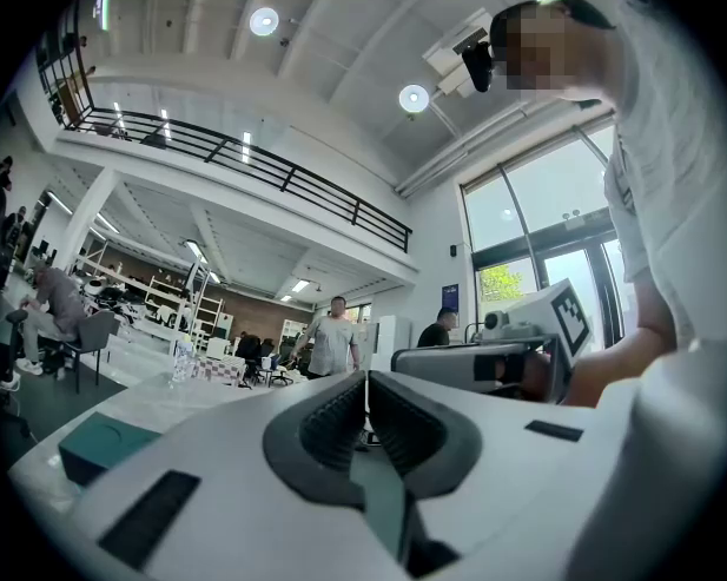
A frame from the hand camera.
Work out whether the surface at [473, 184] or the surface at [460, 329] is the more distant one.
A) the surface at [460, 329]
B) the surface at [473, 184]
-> B)
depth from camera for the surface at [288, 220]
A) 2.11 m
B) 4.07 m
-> A)
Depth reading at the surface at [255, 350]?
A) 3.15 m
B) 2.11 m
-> A)
